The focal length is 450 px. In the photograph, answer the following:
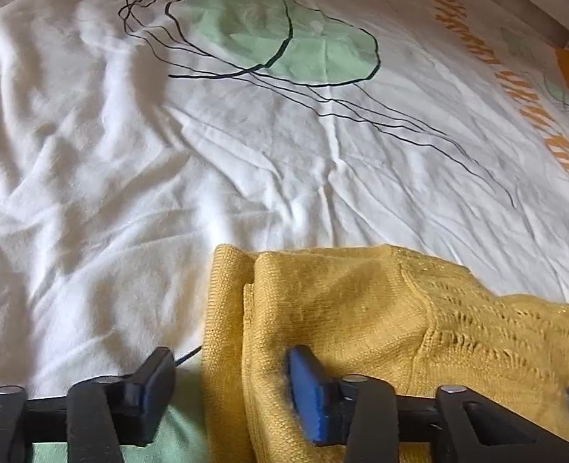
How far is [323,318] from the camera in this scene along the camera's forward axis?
0.503ft

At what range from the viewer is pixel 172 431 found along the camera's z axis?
0.403ft

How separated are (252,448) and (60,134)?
0.574ft

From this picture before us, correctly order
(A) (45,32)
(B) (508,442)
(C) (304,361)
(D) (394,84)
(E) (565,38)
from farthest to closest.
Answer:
(E) (565,38) → (D) (394,84) → (A) (45,32) → (C) (304,361) → (B) (508,442)

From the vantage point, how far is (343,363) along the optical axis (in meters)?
0.145

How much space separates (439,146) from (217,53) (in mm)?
196

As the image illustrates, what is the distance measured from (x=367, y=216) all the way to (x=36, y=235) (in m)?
0.175

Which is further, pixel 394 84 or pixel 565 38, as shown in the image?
pixel 565 38

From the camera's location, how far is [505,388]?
0.498 feet

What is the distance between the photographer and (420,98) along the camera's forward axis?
0.412 m

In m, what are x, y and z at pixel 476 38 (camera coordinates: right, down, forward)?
(0.430, -0.422, 0.864)

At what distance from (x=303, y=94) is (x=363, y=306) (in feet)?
0.732

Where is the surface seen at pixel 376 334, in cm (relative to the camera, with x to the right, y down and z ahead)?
(3.3, 3.6, 15.5)

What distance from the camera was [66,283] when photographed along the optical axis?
0.148 metres

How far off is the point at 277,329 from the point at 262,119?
0.597 feet

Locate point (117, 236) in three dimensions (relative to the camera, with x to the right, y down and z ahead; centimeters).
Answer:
(-6.7, 0.2, 17.3)

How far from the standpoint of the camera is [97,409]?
7.9 centimetres

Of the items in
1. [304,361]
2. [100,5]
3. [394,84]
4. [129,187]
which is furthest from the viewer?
[394,84]

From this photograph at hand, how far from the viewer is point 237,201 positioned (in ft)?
0.730

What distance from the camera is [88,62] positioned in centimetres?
26.4

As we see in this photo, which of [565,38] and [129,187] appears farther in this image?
[565,38]

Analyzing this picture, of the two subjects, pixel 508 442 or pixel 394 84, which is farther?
pixel 394 84

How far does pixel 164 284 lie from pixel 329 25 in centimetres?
43.4
